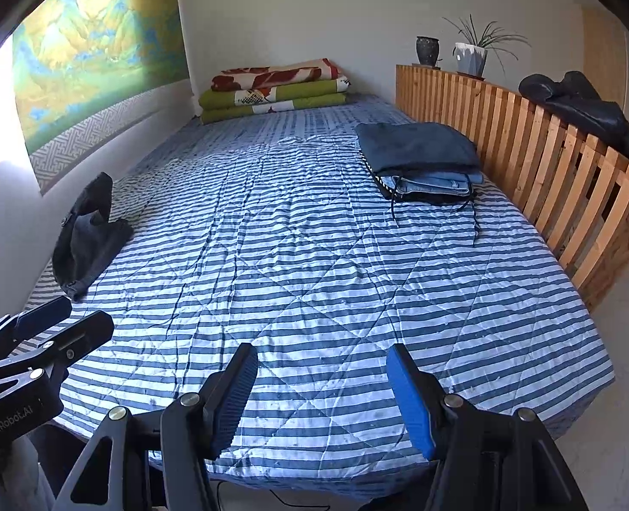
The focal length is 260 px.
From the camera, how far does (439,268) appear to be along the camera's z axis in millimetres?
375

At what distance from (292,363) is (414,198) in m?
0.406

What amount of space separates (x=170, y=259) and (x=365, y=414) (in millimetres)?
422

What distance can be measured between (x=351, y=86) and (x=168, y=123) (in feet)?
4.226

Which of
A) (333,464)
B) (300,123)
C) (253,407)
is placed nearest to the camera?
(333,464)

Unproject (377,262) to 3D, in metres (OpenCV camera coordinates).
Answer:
(0.096, 0.009, 0.396)

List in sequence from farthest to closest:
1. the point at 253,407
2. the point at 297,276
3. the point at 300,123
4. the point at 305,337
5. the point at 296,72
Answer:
1. the point at 296,72
2. the point at 300,123
3. the point at 297,276
4. the point at 305,337
5. the point at 253,407

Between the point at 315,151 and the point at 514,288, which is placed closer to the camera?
the point at 514,288

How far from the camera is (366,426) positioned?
22.3 cm

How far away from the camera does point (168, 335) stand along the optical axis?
330mm

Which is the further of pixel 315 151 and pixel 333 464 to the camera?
pixel 315 151

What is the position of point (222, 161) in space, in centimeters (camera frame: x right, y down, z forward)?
(-29.3, -30.6, 78.0)

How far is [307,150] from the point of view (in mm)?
758

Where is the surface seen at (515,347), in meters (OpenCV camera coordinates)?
(0.267, 0.115, 0.260)

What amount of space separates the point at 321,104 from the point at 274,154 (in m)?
0.816

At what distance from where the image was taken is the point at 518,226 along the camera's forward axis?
0.437 meters

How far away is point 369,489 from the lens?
0.720ft

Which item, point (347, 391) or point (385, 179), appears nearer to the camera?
point (347, 391)

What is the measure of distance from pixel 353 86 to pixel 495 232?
5.706ft

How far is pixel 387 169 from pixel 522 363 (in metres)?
0.406

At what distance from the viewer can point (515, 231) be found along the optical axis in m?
0.426

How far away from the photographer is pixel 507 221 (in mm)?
449

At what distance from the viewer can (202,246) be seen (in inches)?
18.31
